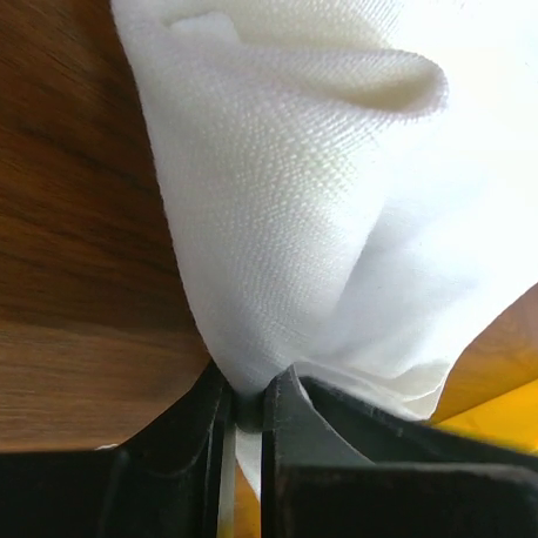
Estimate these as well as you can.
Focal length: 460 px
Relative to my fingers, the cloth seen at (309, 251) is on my right.
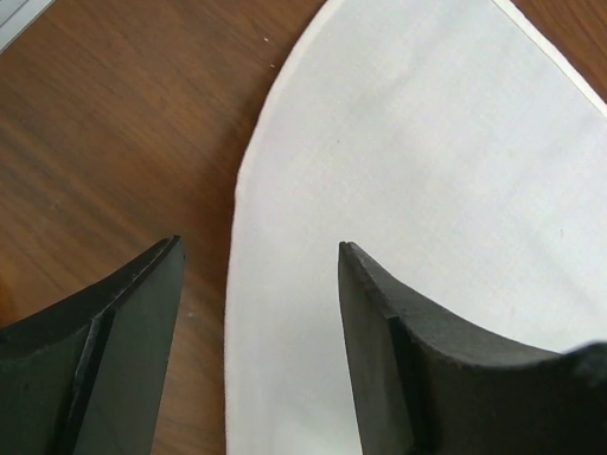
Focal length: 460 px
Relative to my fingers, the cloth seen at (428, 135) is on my right.
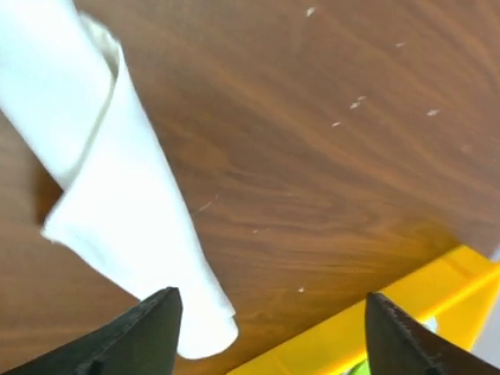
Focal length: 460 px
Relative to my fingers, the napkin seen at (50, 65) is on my left.
